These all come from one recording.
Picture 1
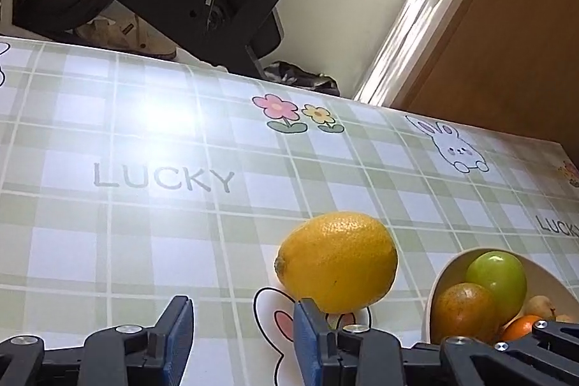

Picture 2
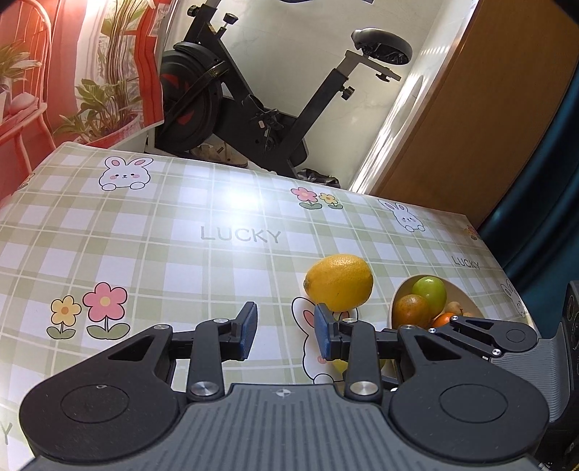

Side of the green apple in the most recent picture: right.
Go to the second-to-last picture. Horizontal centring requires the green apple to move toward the left.
